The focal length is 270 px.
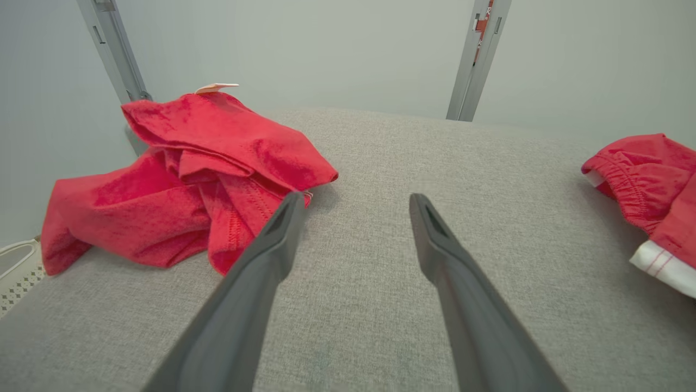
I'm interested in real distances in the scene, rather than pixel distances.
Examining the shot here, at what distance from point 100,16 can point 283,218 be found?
1.066 m

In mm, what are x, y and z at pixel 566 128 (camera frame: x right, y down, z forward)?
(583, -158, 691)

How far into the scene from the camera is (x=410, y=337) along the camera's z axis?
0.166 metres

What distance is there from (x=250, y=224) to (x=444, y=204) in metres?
0.174

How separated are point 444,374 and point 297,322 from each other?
0.093 meters

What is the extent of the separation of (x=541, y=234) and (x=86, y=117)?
804mm

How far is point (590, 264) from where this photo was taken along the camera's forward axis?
0.665ft

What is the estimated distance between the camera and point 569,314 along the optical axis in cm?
17.4

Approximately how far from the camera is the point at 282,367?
0.504ft

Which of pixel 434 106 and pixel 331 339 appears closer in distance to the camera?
pixel 331 339

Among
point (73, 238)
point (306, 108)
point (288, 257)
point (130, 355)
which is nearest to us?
point (288, 257)

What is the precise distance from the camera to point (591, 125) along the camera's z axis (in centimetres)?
67.4

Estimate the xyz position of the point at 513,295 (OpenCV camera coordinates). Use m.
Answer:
(0.117, 0.076, 0.185)

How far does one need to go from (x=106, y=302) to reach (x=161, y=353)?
6.3 centimetres

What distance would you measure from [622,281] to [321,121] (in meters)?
0.371

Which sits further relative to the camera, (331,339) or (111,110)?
(111,110)

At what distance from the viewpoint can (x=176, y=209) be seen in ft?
0.605

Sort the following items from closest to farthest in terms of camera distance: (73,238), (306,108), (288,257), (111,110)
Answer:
(288,257) < (73,238) < (306,108) < (111,110)

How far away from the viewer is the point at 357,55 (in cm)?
68.8

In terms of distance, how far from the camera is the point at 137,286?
18.6cm

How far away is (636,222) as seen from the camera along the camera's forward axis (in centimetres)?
20.0

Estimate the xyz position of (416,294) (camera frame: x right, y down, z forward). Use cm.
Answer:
(4.8, 7.4, 18.5)

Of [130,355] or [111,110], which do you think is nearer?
[130,355]
